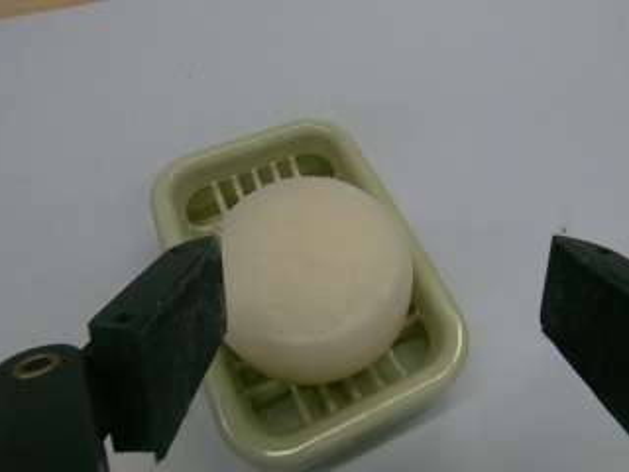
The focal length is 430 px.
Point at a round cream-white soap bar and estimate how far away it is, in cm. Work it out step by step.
Pixel: (315, 252)
Endpoints: (312, 177), (323, 383)
Size in the image = sqrt((323 - 312)^2 + (383 - 177)^2) = 206 px
True size: about 7.2 cm
Depth = focal length * true size / size in the image = 430 * 7.2 / 206 = 15.0 cm
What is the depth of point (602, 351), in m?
0.08
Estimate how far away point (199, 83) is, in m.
0.24
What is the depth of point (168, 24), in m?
0.26
